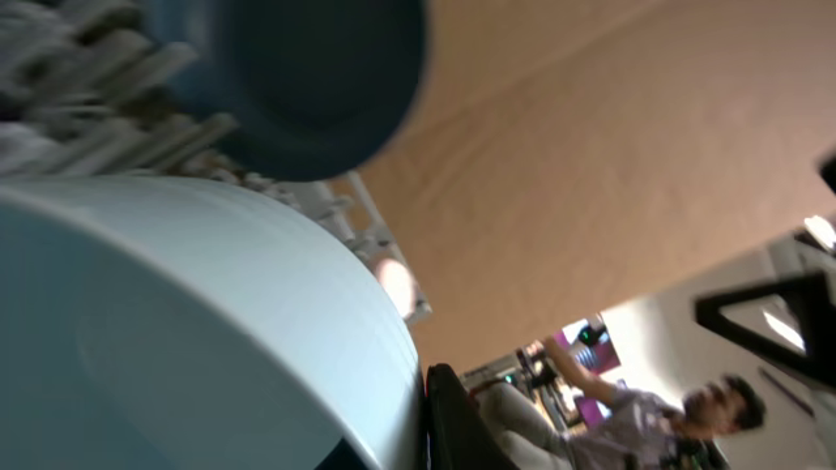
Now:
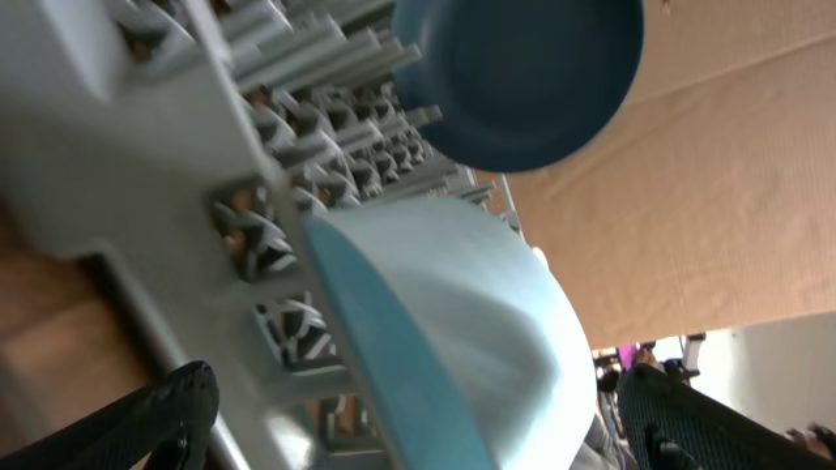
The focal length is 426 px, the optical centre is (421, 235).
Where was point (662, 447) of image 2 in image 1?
on the gripper
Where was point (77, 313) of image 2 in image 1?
out of view
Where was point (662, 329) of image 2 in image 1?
[564, 318]
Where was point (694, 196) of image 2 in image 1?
[563, 180]
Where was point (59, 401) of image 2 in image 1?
out of view
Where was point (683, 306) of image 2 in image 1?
[578, 291]
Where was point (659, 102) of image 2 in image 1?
[510, 92]
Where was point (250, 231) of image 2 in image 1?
out of view
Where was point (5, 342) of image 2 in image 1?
out of view
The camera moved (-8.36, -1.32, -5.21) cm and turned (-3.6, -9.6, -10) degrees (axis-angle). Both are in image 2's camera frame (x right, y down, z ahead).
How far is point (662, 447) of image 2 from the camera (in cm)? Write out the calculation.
Match in image 1: it moves with the camera, so can't triangulate
Depth ≈ 8.3 cm
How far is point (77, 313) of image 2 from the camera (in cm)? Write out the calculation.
Match in image 1: out of view, so can't triangulate
Depth ≈ 15.6 cm
